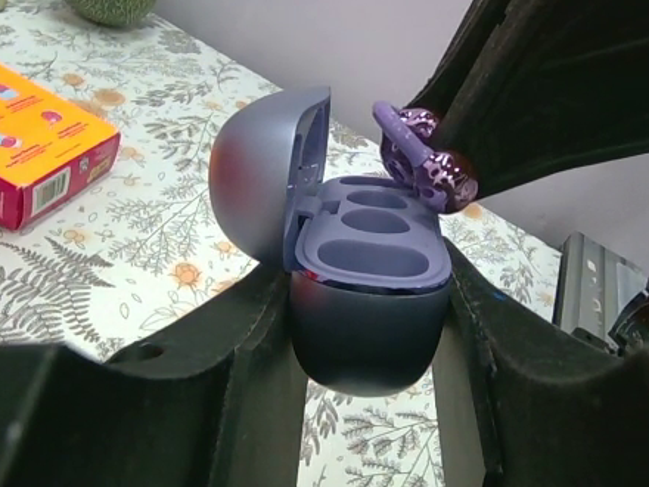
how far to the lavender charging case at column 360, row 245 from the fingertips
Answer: Around 5.1 centimeters, I'd say.
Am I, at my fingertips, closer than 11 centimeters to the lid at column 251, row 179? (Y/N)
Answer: Y
